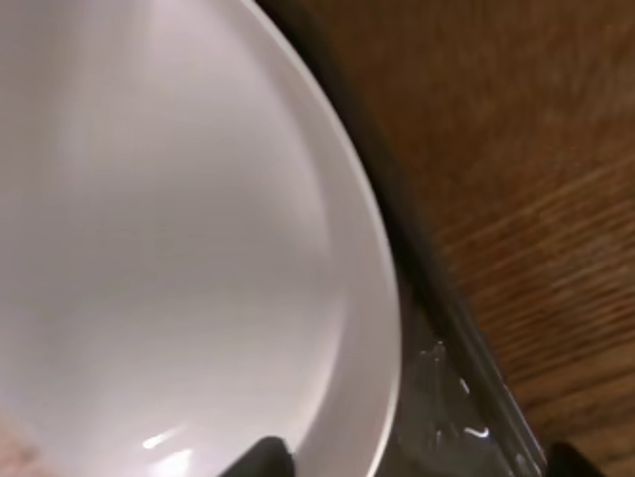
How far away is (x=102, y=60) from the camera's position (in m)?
0.15

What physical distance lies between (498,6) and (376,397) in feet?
0.30

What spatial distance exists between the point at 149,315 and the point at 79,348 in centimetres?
2.4

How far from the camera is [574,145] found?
0.421 ft

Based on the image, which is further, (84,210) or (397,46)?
(84,210)

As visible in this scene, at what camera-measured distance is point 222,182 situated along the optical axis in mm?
152

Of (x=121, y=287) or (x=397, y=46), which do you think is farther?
(x=121, y=287)

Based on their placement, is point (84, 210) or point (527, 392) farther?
point (84, 210)

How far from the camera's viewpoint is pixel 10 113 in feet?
0.54

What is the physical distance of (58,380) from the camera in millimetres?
181

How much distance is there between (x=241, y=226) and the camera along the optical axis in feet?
0.50

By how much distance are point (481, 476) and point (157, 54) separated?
129mm

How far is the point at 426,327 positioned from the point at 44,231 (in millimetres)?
101

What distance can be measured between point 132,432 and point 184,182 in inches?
2.84

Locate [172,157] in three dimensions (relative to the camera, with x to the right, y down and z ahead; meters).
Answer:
(-0.034, -0.019, 0.155)

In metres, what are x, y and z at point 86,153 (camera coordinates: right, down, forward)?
(-0.056, -0.021, 0.162)

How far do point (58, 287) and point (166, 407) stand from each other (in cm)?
4.3

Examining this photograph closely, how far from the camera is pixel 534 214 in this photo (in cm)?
13.4

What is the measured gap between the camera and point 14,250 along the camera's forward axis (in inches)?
6.93

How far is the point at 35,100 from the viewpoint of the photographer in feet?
0.53

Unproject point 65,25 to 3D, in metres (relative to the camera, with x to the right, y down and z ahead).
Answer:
(-0.058, -0.050, 0.155)
